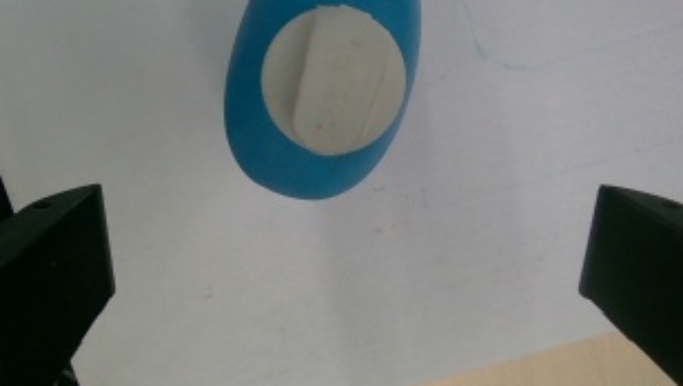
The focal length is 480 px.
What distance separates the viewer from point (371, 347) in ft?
1.092

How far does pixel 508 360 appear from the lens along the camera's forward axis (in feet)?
1.157

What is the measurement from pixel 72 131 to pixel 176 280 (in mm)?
112

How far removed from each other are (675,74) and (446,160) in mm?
157

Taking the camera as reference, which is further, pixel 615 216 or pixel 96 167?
pixel 96 167

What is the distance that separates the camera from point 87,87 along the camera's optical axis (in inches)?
10.62

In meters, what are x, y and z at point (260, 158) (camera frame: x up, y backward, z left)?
(0.009, -0.130, 0.022)

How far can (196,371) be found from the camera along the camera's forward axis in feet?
1.044

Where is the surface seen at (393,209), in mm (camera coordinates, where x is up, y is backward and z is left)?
(-10, -314, -33)

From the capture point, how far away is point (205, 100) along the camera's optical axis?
0.924 feet

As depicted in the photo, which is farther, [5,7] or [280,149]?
[5,7]

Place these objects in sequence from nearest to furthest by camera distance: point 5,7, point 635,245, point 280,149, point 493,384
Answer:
point 635,245
point 280,149
point 5,7
point 493,384

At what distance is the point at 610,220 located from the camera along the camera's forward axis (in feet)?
0.304

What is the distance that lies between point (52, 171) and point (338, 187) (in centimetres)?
22.3

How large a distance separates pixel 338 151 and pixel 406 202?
21.3cm

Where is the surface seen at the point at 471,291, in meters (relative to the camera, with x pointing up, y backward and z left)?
(-0.066, -0.335, -0.086)

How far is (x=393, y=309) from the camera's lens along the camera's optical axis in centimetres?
32.9

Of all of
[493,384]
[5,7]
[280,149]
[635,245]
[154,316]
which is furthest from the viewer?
[493,384]

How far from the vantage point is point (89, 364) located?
306 mm

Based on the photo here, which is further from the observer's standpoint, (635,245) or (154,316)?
(154,316)

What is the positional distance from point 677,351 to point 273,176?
0.094 metres

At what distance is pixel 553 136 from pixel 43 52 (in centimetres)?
31.7

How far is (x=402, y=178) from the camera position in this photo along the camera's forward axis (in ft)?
1.019
